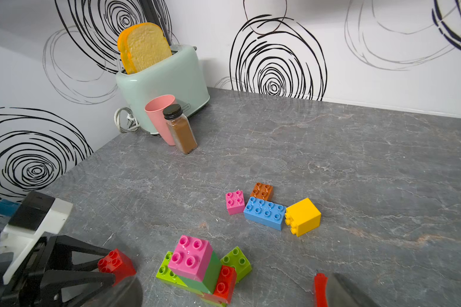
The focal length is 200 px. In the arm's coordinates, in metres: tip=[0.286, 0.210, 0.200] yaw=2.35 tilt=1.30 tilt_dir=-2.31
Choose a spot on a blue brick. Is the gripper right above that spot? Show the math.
Blue brick: at (265, 211)
Spot straight below the gripper: below the picture
Error right in the picture ~ 0.015 m
Error up in the picture ~ 0.156 m
Picture right, in the arm's axes = (cos(yaw), sin(yaw)) = (cos(2.35), sin(2.35)) = (-0.703, 0.711)
Picture up, in the arm's axes = (-sin(yaw), cos(yaw)) = (-0.711, -0.703)
Move = error right * picture right + error up * picture up = 0.015 * (-0.703, 0.711) + 0.156 * (-0.711, -0.703) = (-0.121, -0.099) m
Target = tip + move = (0.286, 0.210) + (-0.121, -0.099) = (0.165, 0.111) m
Distance to move = sqrt((-0.121)**2 + (-0.099)**2) = 0.156 m
Lined up (within 0.02 m)? 0.156 >= 0.02, so no
